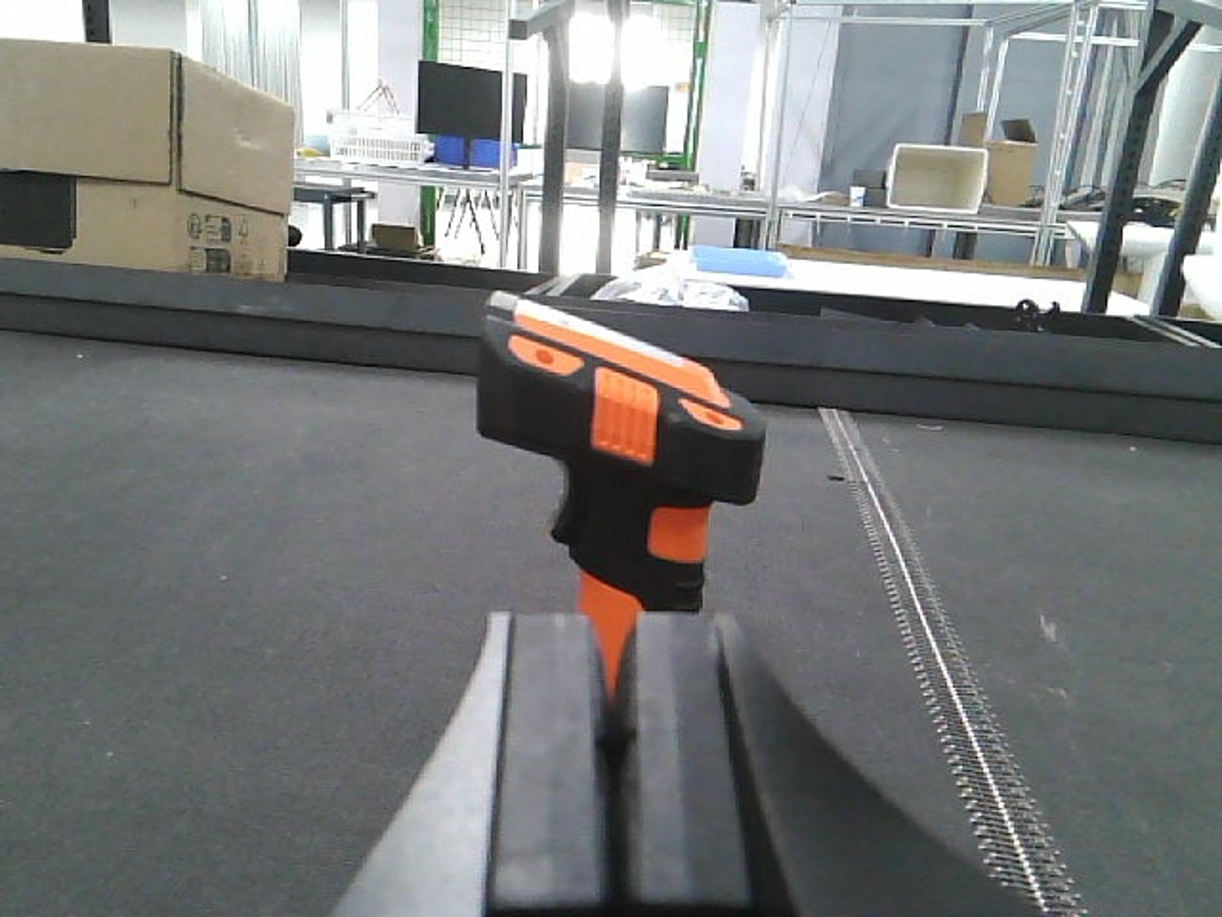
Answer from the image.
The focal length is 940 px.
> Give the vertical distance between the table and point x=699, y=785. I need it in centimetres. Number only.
17.4
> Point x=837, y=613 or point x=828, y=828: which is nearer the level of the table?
point x=837, y=613
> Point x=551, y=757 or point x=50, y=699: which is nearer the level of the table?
point x=50, y=699
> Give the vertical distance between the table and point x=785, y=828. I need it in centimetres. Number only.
17.8
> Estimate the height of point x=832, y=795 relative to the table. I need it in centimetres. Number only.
17.7
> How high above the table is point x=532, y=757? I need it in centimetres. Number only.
17.5
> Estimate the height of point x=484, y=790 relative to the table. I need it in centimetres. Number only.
17.4
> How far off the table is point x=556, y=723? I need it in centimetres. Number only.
17.5
